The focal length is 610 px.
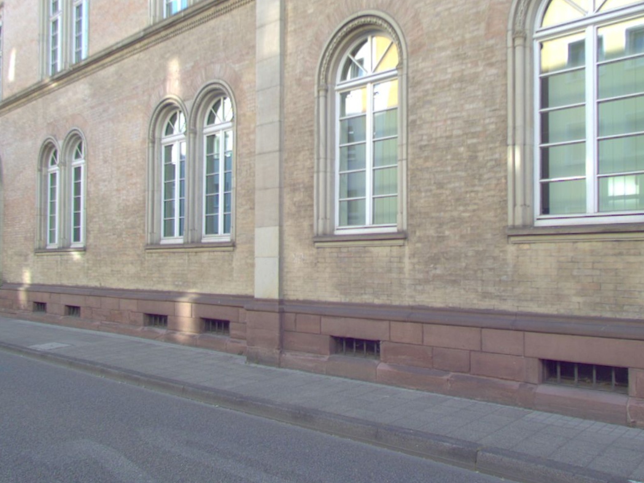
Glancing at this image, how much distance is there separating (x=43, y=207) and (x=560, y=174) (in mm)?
13172

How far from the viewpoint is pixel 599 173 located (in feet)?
20.1

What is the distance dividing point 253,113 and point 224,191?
154 centimetres

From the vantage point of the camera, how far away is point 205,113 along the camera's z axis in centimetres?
1109

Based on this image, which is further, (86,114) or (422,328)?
(86,114)

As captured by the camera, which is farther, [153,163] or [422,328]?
[153,163]

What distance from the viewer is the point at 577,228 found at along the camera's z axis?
19.6ft

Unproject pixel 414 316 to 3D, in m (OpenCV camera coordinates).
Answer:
(1.09, 0.86, 7.20)

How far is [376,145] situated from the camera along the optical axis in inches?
321

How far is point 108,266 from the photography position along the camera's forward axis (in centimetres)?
1297

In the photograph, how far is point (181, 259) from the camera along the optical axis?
11141 millimetres

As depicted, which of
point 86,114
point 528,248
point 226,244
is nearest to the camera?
point 528,248

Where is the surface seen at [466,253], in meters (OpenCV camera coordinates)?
(1.61, 0.13, 6.86)

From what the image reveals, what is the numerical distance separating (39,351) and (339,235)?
6.23 metres

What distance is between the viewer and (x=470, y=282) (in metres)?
6.78

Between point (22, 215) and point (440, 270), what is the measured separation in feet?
43.2

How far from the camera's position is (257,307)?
29.2 feet

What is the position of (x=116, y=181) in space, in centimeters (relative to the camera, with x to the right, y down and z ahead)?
(-436, -124, 1292)

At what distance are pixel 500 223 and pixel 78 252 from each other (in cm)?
1048

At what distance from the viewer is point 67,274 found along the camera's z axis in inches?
564

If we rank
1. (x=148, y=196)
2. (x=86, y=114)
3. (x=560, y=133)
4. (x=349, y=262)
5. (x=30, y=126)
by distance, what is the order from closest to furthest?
(x=560, y=133) → (x=349, y=262) → (x=148, y=196) → (x=86, y=114) → (x=30, y=126)

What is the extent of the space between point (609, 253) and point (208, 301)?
661 cm

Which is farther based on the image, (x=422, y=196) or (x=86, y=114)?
(x=86, y=114)
